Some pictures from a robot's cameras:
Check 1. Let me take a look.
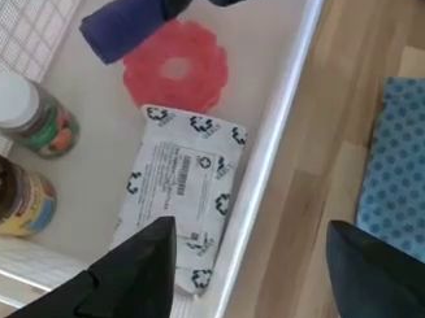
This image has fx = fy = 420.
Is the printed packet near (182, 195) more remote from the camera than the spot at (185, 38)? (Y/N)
N.
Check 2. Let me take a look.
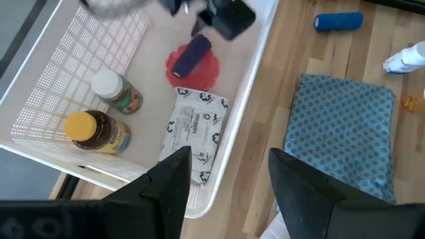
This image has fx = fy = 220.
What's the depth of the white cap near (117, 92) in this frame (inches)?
15.3
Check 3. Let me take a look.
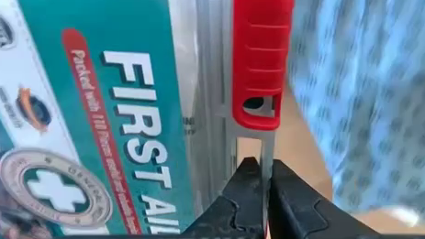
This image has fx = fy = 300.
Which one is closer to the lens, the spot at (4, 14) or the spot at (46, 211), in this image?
spot at (4, 14)
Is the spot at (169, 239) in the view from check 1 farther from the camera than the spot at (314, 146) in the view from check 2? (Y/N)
N.
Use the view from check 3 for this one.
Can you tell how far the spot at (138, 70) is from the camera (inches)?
3.4
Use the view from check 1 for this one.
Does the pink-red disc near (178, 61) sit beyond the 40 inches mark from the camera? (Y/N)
N.
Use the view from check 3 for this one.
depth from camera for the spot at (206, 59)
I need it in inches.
3.3
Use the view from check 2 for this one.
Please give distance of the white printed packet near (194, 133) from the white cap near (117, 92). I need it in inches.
6.4
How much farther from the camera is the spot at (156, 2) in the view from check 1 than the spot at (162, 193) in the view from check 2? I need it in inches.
11.1
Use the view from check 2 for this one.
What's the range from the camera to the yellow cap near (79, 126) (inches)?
13.6
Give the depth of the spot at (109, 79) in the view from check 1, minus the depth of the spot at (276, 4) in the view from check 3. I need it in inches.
17.5
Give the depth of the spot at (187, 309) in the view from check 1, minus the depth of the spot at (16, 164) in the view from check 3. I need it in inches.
10.7
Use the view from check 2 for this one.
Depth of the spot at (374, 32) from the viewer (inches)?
20.9
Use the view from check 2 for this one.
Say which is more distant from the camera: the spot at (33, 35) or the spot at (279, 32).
spot at (33, 35)
